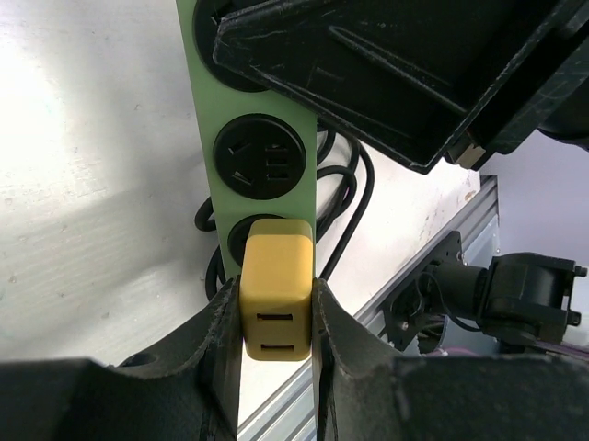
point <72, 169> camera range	0.168 meters
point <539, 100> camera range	0.108 meters
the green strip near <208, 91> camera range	0.126 meters
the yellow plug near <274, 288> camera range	0.122 meters
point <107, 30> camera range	0.174 meters
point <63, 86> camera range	0.163 meters
